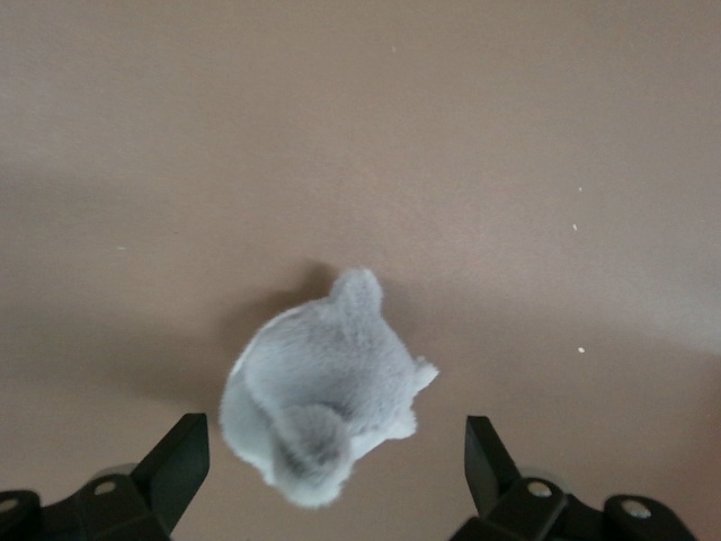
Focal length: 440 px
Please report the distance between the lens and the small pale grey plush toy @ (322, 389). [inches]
Roughly 7in
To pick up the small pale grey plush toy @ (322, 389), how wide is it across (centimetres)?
Roughly 9cm
